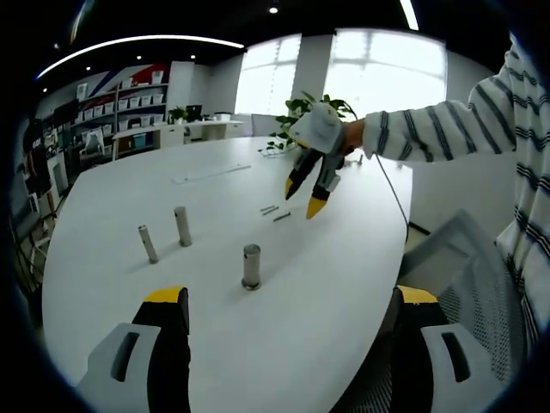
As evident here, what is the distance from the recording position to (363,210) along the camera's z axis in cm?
48.3

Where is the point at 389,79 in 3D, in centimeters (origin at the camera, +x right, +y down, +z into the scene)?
(139.2, -175.9, 167.5)

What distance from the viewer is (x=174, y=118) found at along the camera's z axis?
2.50 meters

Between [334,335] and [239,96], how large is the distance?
4.75 meters

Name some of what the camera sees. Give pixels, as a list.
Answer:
- striped sleeve (447, 130)

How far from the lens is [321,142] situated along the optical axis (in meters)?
0.26

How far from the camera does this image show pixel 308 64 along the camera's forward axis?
2.30 metres

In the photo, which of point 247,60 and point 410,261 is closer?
point 410,261

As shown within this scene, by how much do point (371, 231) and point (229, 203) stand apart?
0.34 m

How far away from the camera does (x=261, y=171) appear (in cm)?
63.4

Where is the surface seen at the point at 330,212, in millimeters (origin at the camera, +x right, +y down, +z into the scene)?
(110, 5, 446)

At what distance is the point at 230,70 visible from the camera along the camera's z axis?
11.887ft

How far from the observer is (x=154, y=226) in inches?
11.38

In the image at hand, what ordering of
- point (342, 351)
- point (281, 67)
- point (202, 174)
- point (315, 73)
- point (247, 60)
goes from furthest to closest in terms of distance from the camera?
1. point (247, 60)
2. point (281, 67)
3. point (315, 73)
4. point (202, 174)
5. point (342, 351)

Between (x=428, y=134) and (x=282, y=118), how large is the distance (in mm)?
795

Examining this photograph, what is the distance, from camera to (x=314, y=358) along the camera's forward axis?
14.9 cm

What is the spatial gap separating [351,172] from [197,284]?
81.7cm

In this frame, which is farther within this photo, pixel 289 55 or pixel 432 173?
pixel 289 55
